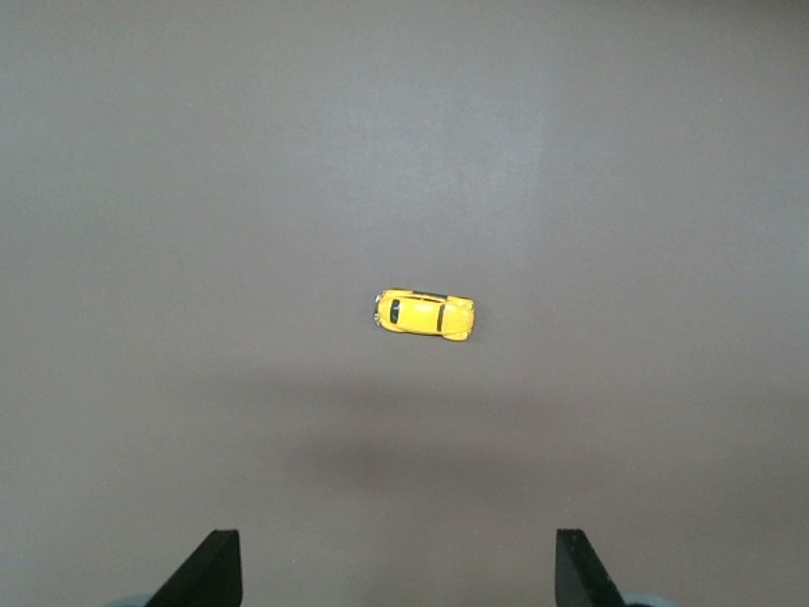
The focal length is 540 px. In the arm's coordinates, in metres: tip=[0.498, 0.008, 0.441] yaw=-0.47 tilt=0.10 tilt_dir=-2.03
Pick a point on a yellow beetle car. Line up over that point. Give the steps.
Yellow beetle car: at (423, 315)
Going straight down, the gripper lands at: (423, 324)
Offset right in the picture ≈ 0.001 m
Offset up in the picture ≈ 0.009 m
Picture right, in the arm's axes = (cos(yaw), sin(yaw)) = (cos(-0.47), sin(-0.47)) = (0.892, -0.453)
Picture up, in the arm's axes = (-sin(yaw), cos(yaw)) = (0.453, 0.892)
Move = offset right × picture right + offset up × picture up = 0.001 × (0.892, -0.453) + 0.009 × (0.453, 0.892) = (0.005, 0.008) m
New position = tip + move = (0.498, 0.008) + (0.005, 0.008) = (0.503, 0.016) m
Distance to move = √(0.005² + 0.008²) = 0.009 m
Lined up before the move (within 0.02 m)? 0.009 < 0.02, so yes
